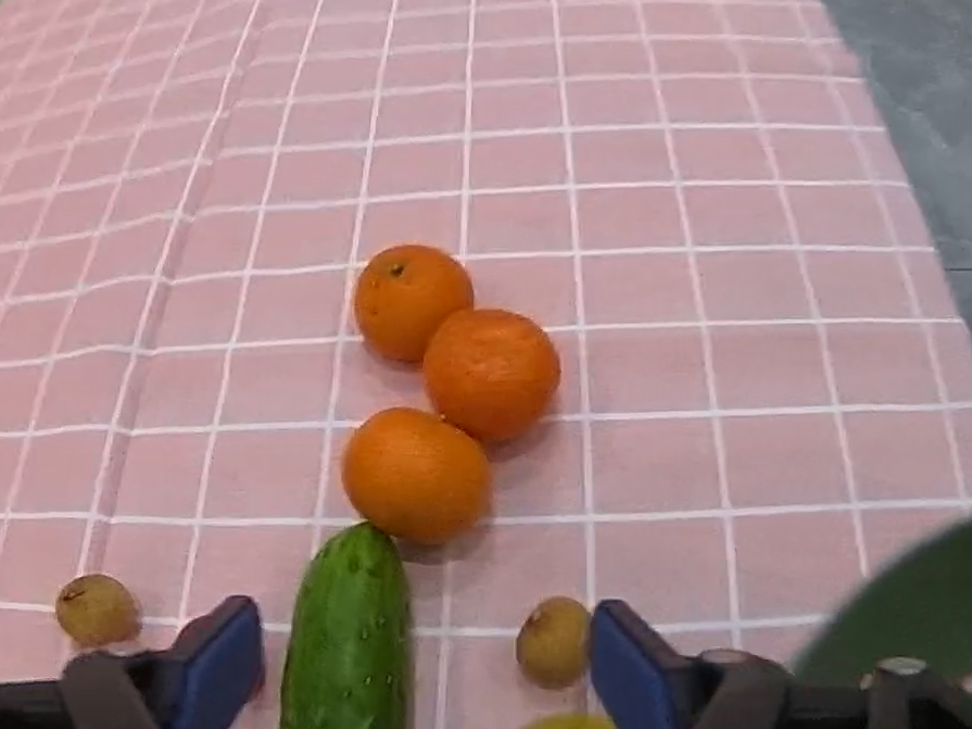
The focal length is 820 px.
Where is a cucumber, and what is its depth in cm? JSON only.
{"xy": [344, 678], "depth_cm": 21.9}
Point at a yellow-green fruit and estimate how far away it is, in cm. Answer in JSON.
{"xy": [98, 610], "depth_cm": 25.6}
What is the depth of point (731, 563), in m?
0.250
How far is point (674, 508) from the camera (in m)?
0.263
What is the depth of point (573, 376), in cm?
29.4
